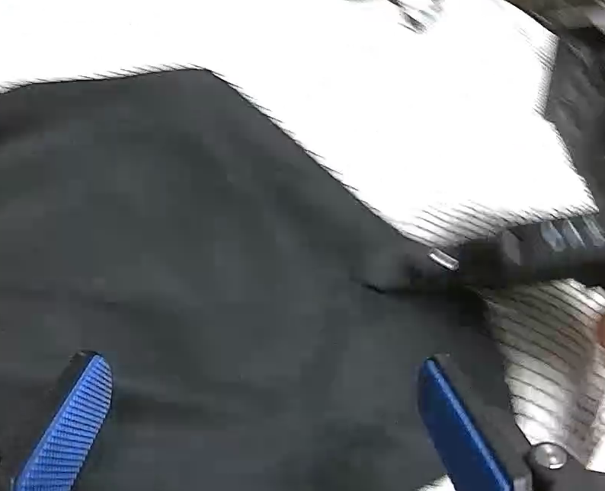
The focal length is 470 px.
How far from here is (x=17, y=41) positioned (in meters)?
0.386

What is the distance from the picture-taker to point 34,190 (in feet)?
0.767

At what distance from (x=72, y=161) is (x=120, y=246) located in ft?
0.239

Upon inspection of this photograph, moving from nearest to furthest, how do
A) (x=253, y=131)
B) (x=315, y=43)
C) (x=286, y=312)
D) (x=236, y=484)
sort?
(x=236, y=484)
(x=286, y=312)
(x=253, y=131)
(x=315, y=43)

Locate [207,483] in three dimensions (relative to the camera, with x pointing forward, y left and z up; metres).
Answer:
(0.166, 0.036, -0.094)

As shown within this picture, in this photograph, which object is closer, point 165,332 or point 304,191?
point 165,332

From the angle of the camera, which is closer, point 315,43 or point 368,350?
point 368,350

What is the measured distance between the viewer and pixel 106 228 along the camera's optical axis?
0.233 m

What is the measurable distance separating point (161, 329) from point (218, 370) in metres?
0.032

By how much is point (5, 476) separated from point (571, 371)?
30.6cm

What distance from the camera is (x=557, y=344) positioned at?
0.275 meters

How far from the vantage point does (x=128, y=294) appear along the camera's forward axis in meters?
0.212

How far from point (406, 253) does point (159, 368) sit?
0.157 meters

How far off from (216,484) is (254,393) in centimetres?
4.6

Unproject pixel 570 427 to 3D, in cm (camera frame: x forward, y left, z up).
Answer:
(23.5, -16.4, -10.9)

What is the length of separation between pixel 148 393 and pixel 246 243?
100 millimetres

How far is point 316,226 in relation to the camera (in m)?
0.277

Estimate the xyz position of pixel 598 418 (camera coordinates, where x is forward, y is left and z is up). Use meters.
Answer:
(0.245, -0.193, -0.110)

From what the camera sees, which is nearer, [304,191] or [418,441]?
[418,441]

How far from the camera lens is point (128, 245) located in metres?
0.230

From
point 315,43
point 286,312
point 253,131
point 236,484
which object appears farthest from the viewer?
point 315,43

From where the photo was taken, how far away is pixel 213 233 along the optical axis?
25.2cm

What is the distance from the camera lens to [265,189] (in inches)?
11.23
